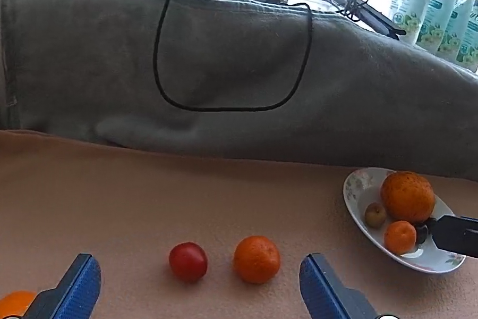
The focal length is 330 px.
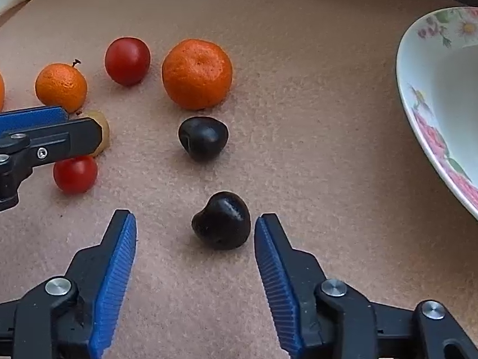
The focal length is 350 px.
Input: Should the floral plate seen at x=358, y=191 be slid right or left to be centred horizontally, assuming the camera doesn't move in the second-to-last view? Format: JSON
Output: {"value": "left"}
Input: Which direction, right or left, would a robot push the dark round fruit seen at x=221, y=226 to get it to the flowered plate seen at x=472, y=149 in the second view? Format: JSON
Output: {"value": "right"}
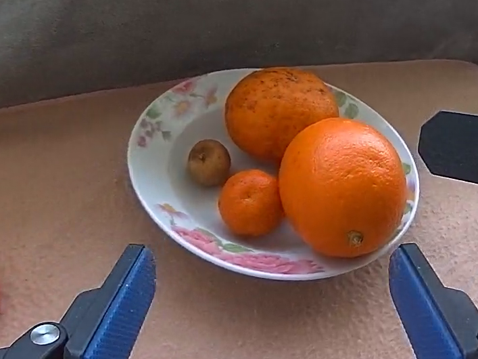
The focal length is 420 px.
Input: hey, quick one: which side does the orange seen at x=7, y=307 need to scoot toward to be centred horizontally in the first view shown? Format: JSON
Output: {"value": "right"}
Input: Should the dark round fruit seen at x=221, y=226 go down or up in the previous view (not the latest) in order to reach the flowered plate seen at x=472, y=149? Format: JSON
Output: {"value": "up"}
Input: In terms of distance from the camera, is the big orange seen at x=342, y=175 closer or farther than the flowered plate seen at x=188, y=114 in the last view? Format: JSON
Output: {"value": "closer"}
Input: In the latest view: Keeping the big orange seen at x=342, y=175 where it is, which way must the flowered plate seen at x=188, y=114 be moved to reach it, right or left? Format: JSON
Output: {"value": "right"}
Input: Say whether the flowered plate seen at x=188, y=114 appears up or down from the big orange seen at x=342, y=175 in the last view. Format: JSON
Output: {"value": "up"}
